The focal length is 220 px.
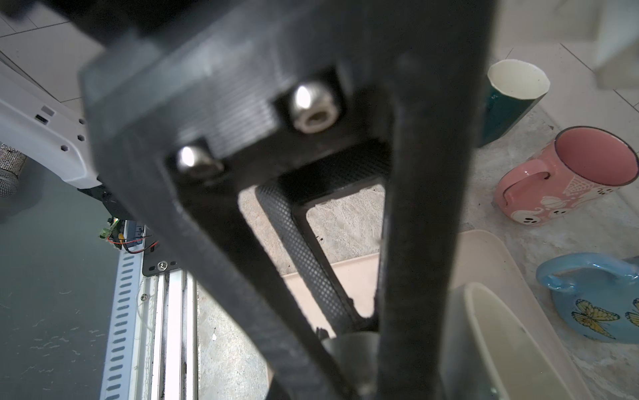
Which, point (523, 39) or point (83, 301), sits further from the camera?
point (523, 39)

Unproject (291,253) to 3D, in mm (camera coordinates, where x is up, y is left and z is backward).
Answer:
(-14, 7, -87)

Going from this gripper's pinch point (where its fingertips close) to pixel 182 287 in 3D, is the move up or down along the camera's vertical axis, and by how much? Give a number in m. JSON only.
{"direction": "down", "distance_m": 0.058}

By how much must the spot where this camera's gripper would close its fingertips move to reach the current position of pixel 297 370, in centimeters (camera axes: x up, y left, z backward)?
(2.1, 0.1, 4.8)

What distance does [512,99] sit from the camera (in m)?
0.330

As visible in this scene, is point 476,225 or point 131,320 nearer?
point 131,320

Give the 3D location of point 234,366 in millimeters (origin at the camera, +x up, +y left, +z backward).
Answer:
(-197, 104, -315)

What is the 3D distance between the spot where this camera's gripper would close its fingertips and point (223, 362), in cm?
29.1

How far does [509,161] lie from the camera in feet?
1.360

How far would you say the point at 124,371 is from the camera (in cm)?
31.7

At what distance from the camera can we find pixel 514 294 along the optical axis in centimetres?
32.2

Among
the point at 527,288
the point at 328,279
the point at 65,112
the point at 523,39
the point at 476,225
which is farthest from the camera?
the point at 523,39

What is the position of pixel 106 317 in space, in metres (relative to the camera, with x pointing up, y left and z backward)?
(-0.147, 0.314, -0.348)

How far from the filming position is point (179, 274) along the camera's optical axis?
1.213ft

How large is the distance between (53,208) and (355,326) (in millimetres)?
630

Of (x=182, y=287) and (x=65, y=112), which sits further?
(x=182, y=287)

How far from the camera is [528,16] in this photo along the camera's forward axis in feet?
1.566

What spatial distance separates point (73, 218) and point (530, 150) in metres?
0.874

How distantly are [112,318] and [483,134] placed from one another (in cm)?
67.7

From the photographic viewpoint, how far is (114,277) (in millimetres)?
374

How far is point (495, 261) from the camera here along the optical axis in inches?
13.49

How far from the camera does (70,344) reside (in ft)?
1.102

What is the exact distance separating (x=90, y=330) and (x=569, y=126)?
0.921 m

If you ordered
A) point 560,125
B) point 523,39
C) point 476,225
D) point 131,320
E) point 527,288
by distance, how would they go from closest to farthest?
point 527,288
point 131,320
point 476,225
point 560,125
point 523,39

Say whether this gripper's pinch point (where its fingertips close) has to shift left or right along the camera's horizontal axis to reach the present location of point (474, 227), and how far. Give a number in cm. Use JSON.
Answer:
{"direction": "right", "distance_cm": 27.7}

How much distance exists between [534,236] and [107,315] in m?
0.687

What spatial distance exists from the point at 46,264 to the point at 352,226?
0.538 metres
